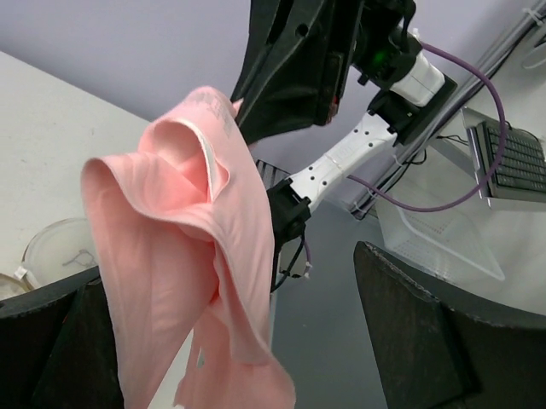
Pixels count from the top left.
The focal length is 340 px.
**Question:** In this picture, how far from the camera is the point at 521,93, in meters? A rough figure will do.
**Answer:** 0.73 m

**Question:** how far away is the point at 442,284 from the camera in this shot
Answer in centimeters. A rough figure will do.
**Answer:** 9 cm

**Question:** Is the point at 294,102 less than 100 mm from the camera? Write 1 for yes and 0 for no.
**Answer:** 0

